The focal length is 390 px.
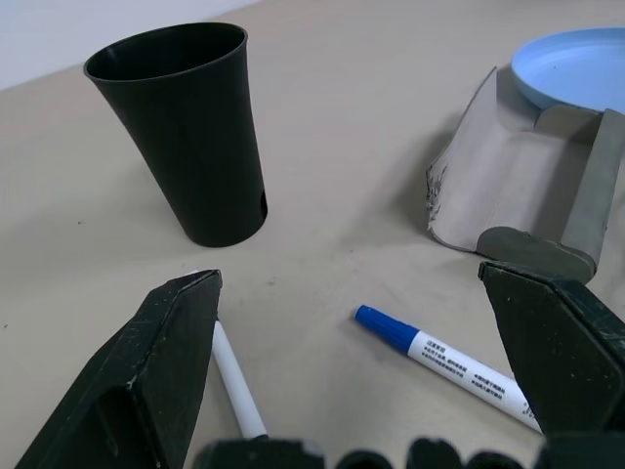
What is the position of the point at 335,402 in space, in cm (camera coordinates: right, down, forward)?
(0.9, 6.6, 15.3)

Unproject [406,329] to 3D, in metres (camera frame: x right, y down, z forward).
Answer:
(0.040, 0.040, 0.163)

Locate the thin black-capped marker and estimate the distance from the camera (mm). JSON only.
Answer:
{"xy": [237, 391], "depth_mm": 153}

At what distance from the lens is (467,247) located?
0.659ft

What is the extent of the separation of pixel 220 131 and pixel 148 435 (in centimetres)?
14.0

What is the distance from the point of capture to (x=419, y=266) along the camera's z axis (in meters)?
0.198

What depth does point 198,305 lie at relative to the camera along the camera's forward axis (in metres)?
0.088

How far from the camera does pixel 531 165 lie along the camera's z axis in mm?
243

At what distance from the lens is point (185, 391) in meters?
0.075

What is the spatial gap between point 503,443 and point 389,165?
176 millimetres

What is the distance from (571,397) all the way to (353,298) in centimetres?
12.2

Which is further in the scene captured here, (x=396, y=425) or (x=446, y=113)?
(x=446, y=113)

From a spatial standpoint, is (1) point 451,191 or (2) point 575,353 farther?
(1) point 451,191

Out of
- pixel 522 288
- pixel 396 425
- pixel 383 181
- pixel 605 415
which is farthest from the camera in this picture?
pixel 383 181

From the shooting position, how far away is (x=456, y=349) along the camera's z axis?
16.4cm

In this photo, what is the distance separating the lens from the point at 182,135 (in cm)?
16.9

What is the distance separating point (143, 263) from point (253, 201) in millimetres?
73

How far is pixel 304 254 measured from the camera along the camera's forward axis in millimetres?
212
